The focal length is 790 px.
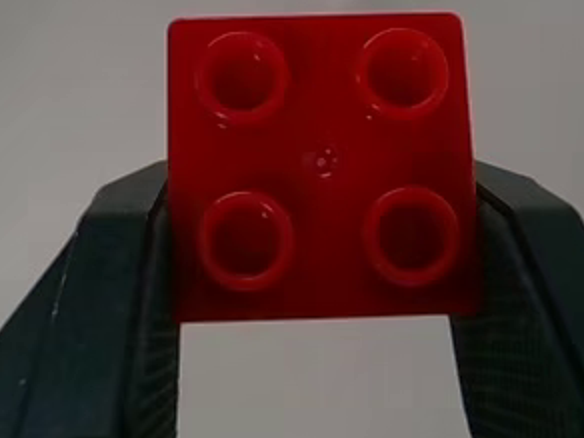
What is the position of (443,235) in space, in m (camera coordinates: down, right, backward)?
(0.001, 0.015, -0.081)

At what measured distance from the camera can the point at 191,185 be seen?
0.082m

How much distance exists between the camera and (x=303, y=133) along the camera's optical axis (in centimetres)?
8.2

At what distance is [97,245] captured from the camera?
7.2 centimetres

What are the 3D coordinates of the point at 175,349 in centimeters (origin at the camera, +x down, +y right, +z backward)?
(1.3, -1.2, -8.4)

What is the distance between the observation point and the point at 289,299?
0.081 m

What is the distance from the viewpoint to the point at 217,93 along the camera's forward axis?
82 millimetres

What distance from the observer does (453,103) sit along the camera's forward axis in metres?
0.082

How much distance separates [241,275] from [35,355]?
2.3 cm

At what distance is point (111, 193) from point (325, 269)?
0.024 meters

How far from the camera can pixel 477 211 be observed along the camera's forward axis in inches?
3.24

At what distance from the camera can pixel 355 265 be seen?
8.1 centimetres

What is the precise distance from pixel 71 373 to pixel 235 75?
36mm

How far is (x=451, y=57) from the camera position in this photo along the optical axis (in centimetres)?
8.3

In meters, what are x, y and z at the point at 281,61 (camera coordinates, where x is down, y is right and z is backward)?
(-0.016, -0.001, -0.081)
